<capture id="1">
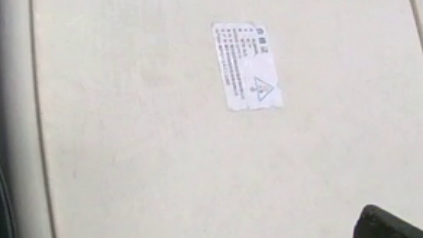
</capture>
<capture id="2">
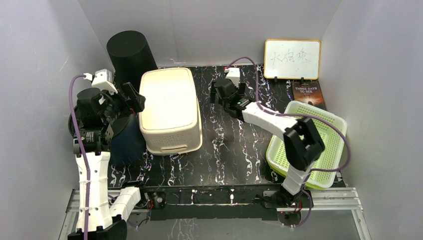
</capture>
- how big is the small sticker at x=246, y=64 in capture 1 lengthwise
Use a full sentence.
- Based on the photo, the length of the small sticker at x=246, y=64 in capture 1 is estimated at 47 mm.
